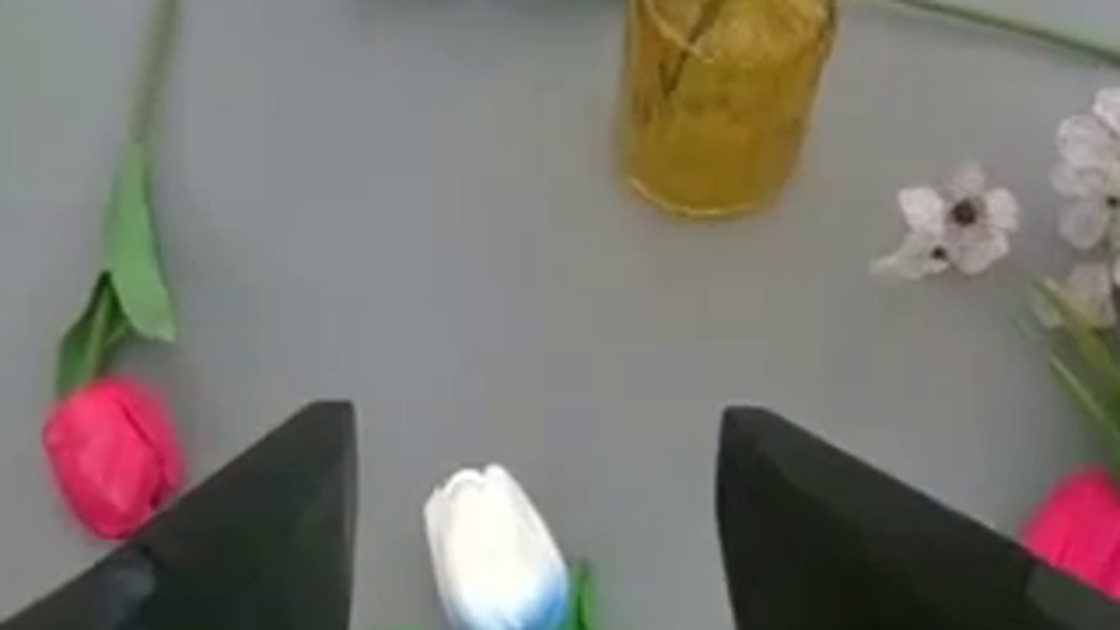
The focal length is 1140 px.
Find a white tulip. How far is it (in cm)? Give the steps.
Location: (498, 565)
Edges: (434, 577), (555, 541)
Size in the image = √((555 − 434)² + (577 − 541)²) = 126 px
Physical size ≈ 3.2 cm
Distance from the camera = focal length × physical size / size in the image = 1140 × 3.2 / 126 = 29.0 cm
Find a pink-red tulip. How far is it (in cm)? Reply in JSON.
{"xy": [1090, 530], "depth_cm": 28.9}
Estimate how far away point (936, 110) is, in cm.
39.0
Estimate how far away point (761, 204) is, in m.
0.367
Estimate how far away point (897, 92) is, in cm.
39.5
